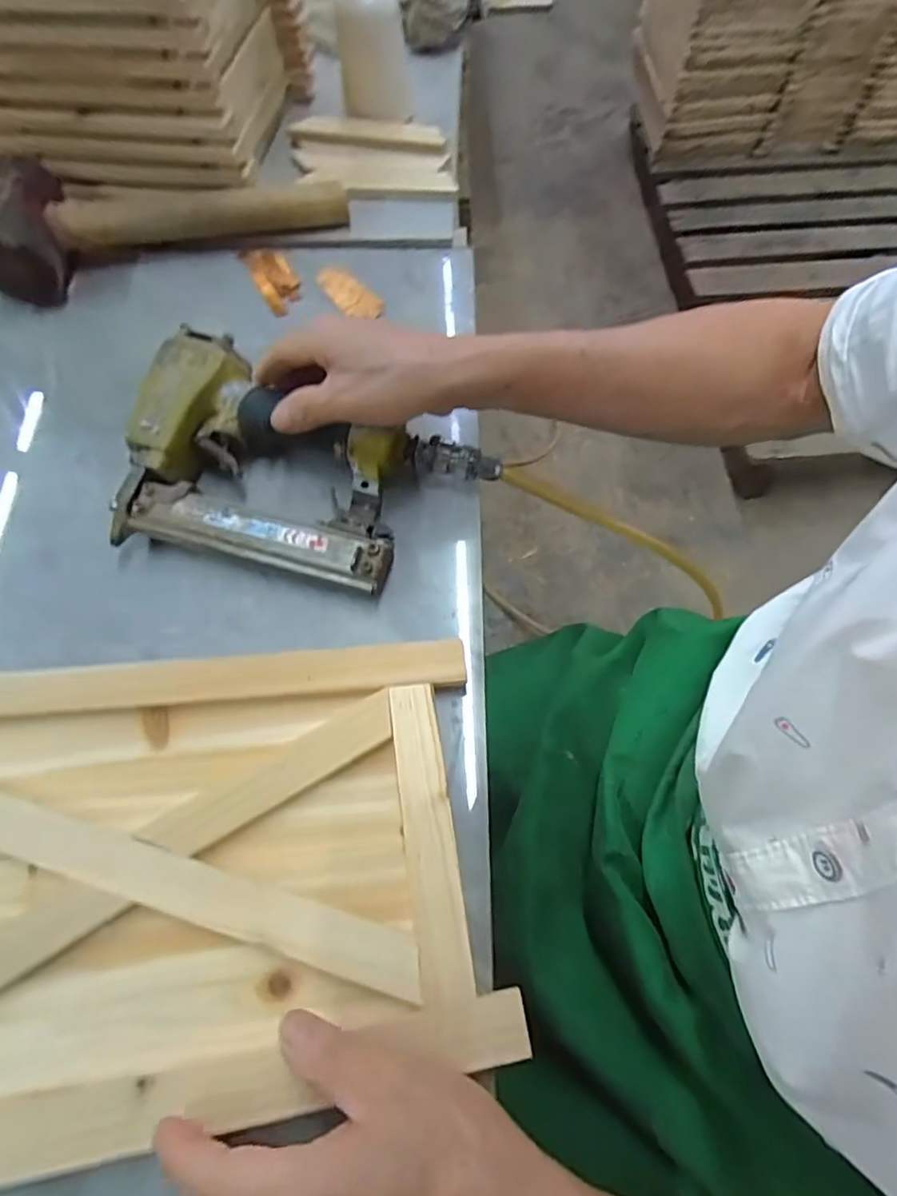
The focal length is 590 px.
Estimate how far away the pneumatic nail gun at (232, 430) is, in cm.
37.8
